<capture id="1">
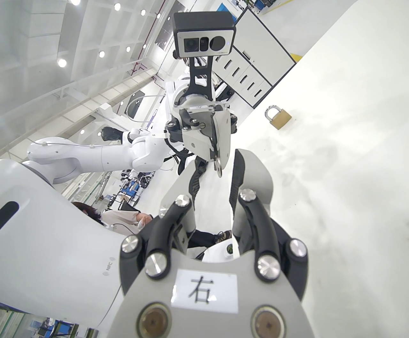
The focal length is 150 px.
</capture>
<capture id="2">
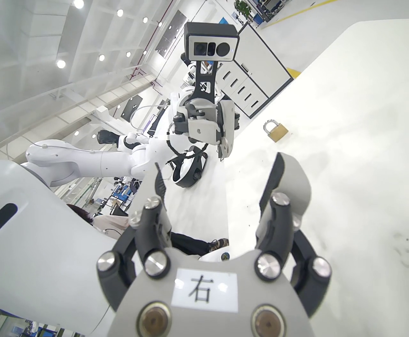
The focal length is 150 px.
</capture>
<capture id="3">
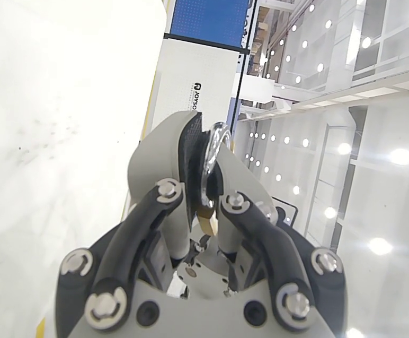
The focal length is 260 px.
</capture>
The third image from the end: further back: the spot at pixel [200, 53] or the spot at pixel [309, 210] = spot at pixel [309, 210]
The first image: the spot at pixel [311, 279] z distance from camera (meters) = 0.178
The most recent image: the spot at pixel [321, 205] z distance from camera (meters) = 8.883
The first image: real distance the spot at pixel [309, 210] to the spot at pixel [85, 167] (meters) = 0.599
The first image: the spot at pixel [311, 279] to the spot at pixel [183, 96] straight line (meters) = 0.316
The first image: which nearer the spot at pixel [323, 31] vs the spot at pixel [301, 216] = spot at pixel [301, 216]
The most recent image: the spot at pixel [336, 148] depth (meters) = 8.408
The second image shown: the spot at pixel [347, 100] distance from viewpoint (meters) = 0.291
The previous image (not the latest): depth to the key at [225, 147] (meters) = 0.274
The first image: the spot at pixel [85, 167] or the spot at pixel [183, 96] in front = spot at pixel [183, 96]
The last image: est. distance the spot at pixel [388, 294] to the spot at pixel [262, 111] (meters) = 6.873
